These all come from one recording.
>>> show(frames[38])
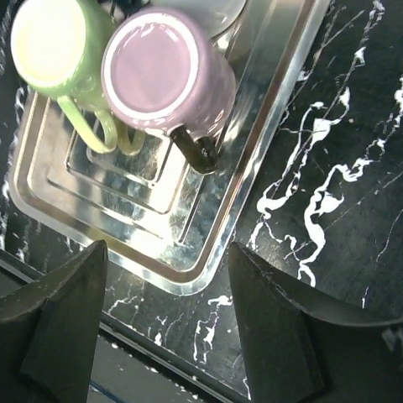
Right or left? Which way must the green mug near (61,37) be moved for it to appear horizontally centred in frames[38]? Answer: right
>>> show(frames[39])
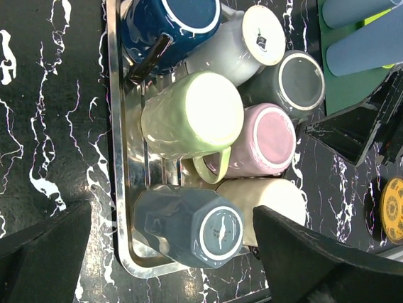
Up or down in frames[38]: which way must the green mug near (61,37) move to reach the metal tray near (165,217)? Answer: down
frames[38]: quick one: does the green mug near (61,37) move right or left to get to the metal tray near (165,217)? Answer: right
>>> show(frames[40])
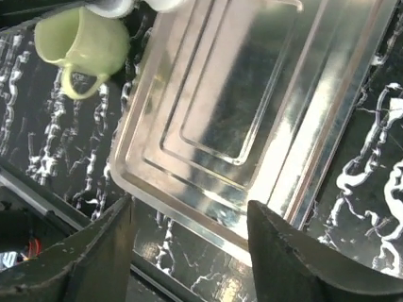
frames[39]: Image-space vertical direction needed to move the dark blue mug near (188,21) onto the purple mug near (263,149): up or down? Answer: down
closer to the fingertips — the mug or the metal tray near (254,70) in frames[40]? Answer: the metal tray
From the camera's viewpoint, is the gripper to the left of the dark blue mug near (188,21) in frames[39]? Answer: yes
